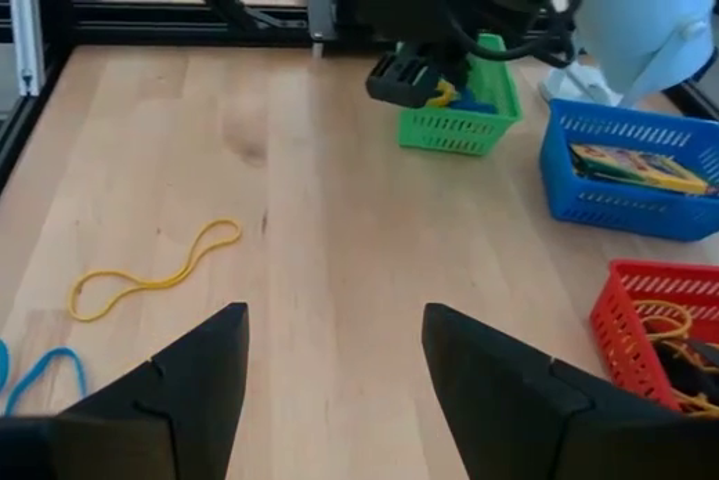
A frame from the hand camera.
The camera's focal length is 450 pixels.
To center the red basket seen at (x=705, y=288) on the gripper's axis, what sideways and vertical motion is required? To line the gripper up with the red basket seen at (x=705, y=288) in its own frame, it should move 10.8 inches to the right and 3.2 inches down.
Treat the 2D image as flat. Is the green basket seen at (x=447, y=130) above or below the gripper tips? In the 2D image, the green basket seen at (x=447, y=130) is above the gripper tips.
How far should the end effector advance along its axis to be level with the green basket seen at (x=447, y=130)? Around 13.4 inches forward.
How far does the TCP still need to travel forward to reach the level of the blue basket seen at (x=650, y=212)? Something like 10.2 inches.
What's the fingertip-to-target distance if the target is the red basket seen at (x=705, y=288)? Close to 13.5 inches.
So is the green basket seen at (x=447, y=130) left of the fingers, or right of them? It's right for the green basket seen at (x=447, y=130).
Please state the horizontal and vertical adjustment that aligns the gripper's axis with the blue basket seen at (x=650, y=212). It's 11.0 inches to the right and 1.9 inches down.
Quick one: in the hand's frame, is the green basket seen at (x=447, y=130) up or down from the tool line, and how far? Offset is 0.3 inches up.
